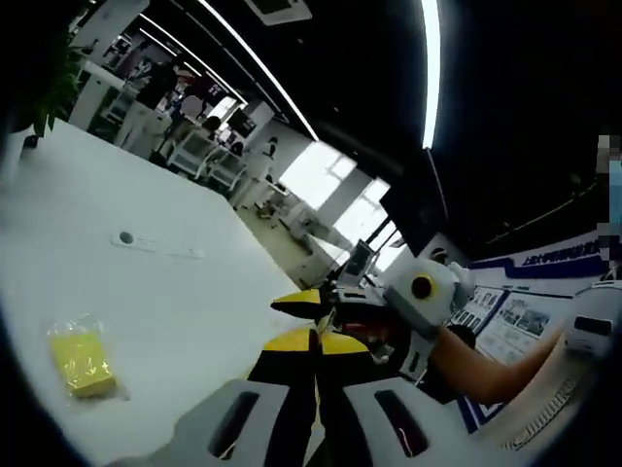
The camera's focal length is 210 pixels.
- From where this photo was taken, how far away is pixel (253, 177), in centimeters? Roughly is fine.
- 348 cm
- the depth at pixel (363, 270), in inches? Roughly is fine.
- 47 in
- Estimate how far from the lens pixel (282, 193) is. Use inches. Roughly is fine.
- 189 in
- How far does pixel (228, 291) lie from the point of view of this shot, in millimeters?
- 526 mm
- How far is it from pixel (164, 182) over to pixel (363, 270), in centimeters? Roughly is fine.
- 115 cm
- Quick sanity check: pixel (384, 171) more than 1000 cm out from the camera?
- no
